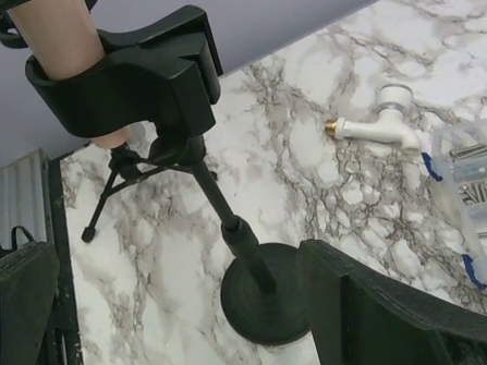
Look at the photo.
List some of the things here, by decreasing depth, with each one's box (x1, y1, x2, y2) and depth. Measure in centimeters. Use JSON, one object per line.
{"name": "white pipe fitting", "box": [325, 85, 421, 151], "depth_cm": 49.8}
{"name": "black clamp stand", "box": [26, 7, 309, 345], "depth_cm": 18.7}

